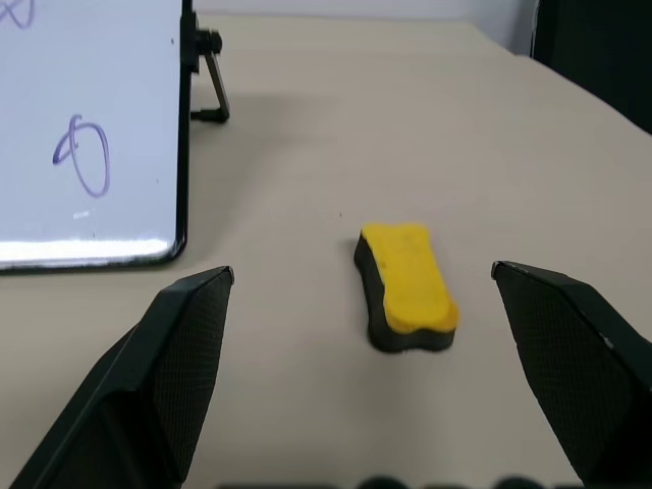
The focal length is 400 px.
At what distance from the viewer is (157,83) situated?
0.739 ft

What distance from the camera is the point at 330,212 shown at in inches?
10.24

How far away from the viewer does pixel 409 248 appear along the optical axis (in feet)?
0.69

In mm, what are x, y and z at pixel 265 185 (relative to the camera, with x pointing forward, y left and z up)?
(276, 38, 40)

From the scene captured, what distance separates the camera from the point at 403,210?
0.873 feet

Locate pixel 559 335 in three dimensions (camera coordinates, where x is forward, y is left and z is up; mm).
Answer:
(76, -45, -17)

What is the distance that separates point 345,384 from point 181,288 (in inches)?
4.50

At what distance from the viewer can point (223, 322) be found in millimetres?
98

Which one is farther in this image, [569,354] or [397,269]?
[397,269]

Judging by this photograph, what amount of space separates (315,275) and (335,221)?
4.8 centimetres

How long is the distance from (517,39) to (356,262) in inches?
31.74

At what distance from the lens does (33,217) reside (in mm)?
207

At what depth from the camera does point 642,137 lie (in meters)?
0.38

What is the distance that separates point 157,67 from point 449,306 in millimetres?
204

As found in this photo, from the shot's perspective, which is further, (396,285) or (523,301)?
(396,285)

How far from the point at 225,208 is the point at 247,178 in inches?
1.38

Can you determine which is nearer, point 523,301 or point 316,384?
point 523,301

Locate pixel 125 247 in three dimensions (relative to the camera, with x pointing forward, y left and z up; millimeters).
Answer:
(209, 102, -1)

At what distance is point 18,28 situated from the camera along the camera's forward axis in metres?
0.22

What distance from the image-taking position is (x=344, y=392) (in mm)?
170

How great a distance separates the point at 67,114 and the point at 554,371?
9.85 inches
